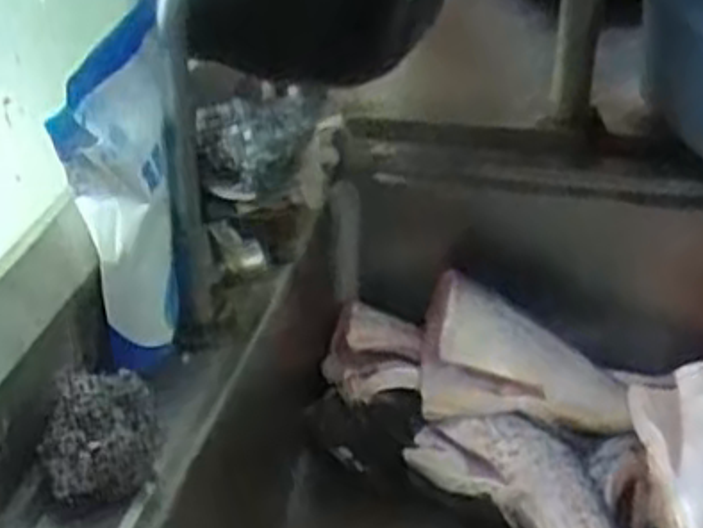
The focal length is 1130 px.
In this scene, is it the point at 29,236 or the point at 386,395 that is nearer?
the point at 29,236

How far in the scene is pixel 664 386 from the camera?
3.286 feet

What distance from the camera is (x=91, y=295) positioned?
0.738 m

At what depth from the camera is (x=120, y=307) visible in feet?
2.444

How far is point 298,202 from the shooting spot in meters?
0.906

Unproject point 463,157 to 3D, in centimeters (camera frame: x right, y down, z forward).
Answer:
(10.7, -10.2, 109.4)

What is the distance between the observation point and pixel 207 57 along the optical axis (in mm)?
887

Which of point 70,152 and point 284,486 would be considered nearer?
point 70,152

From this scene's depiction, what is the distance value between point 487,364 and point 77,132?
41.7 centimetres

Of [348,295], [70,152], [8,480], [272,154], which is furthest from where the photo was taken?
[348,295]

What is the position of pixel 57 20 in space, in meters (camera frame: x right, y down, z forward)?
(-0.212, -0.176, 0.812)

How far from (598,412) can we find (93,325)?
1.500 ft

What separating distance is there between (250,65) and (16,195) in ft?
0.904

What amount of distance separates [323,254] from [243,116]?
0.174 metres

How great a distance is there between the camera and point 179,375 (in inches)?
30.33

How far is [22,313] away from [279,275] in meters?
0.262

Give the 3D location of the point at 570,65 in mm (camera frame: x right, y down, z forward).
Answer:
(203, -185, 1062)

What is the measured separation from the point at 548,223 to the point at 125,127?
522 mm

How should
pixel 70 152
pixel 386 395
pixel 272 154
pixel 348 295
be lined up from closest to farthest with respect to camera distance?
pixel 70 152 → pixel 272 154 → pixel 386 395 → pixel 348 295

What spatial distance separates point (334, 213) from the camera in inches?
39.99

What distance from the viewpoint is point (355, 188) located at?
3.372 ft

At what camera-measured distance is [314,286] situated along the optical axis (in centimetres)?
104.8

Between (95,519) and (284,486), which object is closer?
(95,519)
